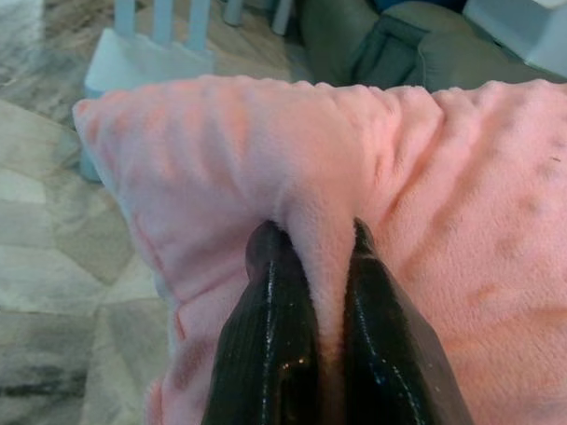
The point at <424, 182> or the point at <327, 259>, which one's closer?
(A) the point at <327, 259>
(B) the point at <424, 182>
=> A
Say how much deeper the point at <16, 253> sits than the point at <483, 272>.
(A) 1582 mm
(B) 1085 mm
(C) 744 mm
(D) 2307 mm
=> C
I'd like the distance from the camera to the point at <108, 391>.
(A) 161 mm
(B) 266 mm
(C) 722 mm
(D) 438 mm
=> C
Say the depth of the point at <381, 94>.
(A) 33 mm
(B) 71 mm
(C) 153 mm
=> C
